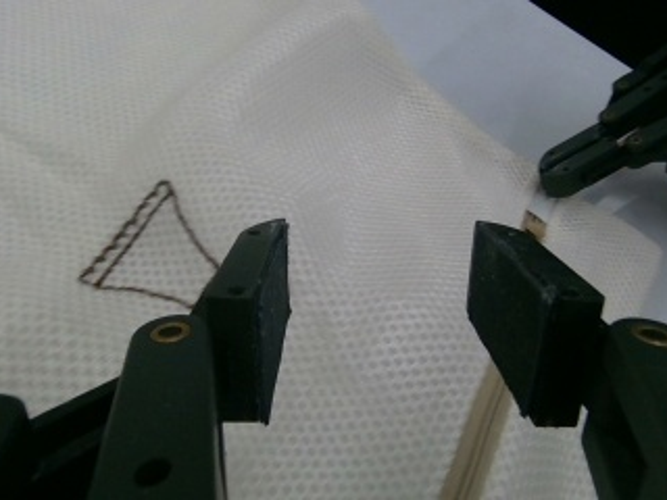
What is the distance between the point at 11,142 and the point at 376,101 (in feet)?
0.578

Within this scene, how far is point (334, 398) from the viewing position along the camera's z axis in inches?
6.78

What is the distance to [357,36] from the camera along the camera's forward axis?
0.253 m

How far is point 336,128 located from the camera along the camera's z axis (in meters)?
0.235

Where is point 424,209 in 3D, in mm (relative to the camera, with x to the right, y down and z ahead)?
(48, -21, 237)

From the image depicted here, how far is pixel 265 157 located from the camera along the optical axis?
8.18 inches

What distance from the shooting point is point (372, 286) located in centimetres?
19.8

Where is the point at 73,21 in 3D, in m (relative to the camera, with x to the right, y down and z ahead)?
(-0.131, -0.116, 0.226)

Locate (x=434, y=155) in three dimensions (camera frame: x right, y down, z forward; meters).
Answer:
(0.058, -0.055, 0.260)

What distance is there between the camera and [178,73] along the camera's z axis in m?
0.224

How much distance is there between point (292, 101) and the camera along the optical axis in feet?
0.739

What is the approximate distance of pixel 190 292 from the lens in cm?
17.5

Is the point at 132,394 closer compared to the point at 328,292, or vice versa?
the point at 132,394

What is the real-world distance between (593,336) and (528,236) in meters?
0.028

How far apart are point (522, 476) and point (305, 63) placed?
8.45 inches

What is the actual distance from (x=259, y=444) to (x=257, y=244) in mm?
95

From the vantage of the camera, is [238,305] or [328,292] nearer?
[238,305]

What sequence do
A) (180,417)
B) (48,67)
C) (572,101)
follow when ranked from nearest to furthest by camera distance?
(180,417) < (48,67) < (572,101)

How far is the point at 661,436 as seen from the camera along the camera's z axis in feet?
0.178

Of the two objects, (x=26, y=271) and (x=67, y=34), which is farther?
(x=67, y=34)

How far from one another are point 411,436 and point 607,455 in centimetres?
11.0

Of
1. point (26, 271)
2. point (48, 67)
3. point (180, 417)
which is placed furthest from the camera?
point (48, 67)

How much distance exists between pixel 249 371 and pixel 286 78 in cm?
18.3
